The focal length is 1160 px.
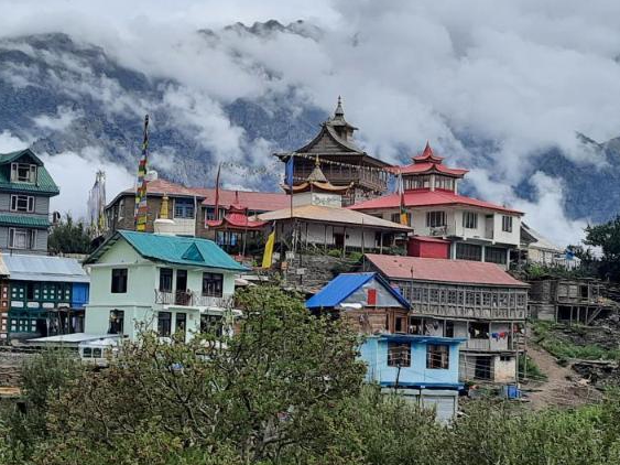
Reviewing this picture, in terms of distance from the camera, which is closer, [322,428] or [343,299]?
[322,428]

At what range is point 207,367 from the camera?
109 feet

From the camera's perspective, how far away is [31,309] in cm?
7936

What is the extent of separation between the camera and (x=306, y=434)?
3405cm

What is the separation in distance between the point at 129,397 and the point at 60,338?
3767 cm

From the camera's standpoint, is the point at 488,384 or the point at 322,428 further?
the point at 488,384

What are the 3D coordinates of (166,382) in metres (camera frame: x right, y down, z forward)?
(-4.11, 4.32, 33.30)

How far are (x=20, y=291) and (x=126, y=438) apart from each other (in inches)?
2003

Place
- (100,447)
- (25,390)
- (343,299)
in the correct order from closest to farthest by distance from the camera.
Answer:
(100,447)
(25,390)
(343,299)

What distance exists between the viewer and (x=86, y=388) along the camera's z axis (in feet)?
110

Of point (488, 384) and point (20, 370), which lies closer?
point (20, 370)

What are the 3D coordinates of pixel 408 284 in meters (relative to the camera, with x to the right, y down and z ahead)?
(6.63, 3.56, 79.18)

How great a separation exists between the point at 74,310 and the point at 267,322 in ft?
156

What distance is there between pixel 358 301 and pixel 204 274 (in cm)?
1007

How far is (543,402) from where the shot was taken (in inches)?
2936

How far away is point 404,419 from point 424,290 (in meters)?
30.5

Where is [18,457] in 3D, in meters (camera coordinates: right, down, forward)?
(-8.19, 6.32, 32.50)

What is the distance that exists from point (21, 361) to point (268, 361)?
101 ft

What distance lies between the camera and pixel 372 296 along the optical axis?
7550cm

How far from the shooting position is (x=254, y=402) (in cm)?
3333

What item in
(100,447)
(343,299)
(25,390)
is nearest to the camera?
(100,447)

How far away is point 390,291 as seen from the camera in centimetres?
7665

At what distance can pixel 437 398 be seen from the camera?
72.4m
